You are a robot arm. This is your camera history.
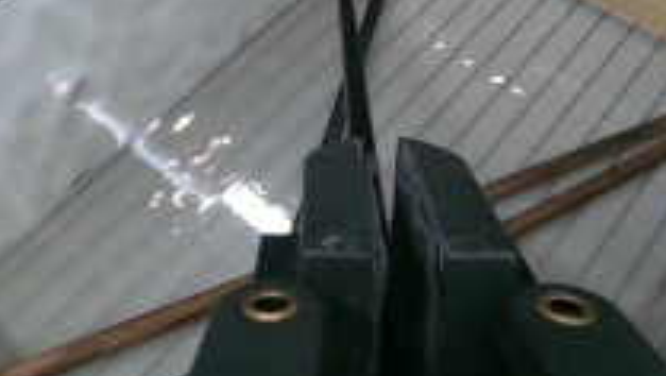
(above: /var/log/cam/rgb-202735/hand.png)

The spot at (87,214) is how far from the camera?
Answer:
The depth is 20.6 centimeters.
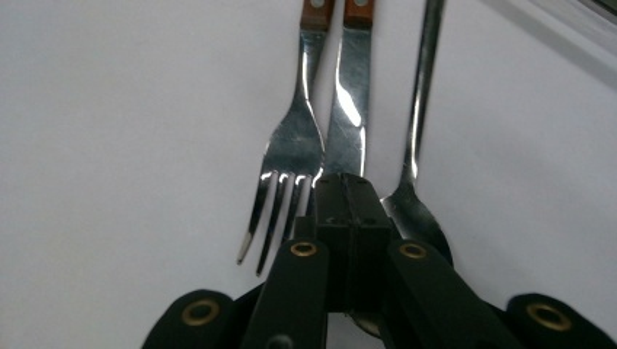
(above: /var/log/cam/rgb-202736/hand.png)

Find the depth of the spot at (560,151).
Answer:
11.9 centimeters, roughly.
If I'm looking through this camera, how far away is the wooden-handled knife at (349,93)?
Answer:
The camera is 12.9 centimeters from the wooden-handled knife at (349,93).
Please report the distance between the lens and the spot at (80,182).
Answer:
12.4 centimeters from the camera.
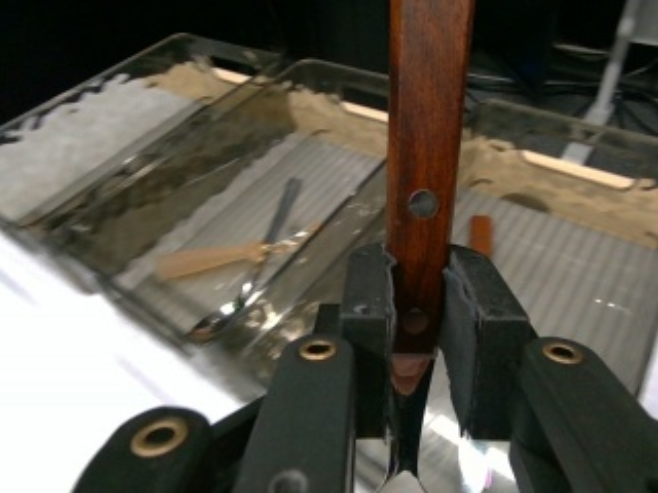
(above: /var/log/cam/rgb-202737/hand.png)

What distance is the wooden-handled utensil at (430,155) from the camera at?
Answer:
Somewhere near 7.7 centimeters.
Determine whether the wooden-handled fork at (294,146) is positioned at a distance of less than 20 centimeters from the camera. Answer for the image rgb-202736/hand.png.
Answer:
yep
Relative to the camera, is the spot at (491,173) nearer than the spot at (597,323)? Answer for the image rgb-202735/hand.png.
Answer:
nope
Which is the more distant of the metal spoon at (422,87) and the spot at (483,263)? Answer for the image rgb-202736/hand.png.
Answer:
The metal spoon at (422,87), by depth.
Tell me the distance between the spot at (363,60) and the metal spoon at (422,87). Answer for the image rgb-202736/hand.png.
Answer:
I'd say 2.7 centimeters.
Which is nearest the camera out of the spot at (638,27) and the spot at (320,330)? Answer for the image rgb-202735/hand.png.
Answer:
It's the spot at (320,330).
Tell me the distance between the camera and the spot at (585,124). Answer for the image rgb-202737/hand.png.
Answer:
28.7 centimeters or so.
